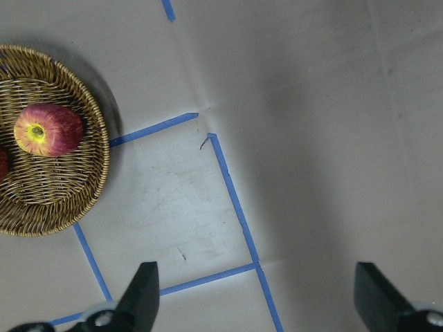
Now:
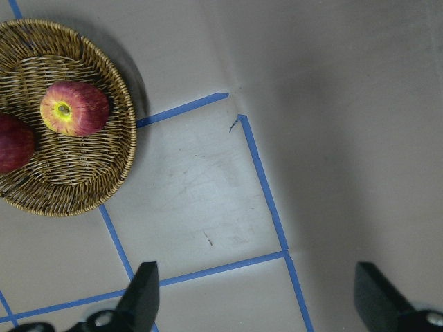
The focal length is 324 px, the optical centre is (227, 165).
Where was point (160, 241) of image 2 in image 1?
[135, 258]
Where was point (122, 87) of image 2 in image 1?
[95, 109]
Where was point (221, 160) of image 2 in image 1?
[192, 176]
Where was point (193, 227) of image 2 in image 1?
[167, 243]
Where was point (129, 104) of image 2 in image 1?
[101, 124]
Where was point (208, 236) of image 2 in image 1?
[182, 251]
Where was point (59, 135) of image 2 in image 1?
[32, 155]
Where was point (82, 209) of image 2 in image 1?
[55, 228]
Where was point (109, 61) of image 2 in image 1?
[82, 84]
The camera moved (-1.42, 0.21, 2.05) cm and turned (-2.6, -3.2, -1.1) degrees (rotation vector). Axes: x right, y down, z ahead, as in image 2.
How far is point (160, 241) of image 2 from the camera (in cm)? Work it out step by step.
Same point in image 1: (135, 258)
Lens distortion: small
Corrected for the turn = (135, 258) rotated by (2.6, 3.2, 1.1) degrees = (154, 240)
Disparity in x = 154 - 160 = -6 px, too small to triangulate
Depth by eye: about 46.6 cm
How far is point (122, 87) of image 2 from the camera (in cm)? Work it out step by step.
Same point in image 1: (95, 109)
Lens distortion: small
Corrected for the turn = (95, 109) rotated by (2.6, 3.2, 1.1) degrees = (116, 93)
Disparity in x = 116 - 122 = -6 px, too small to triangulate
Depth by eye: about 37.7 cm
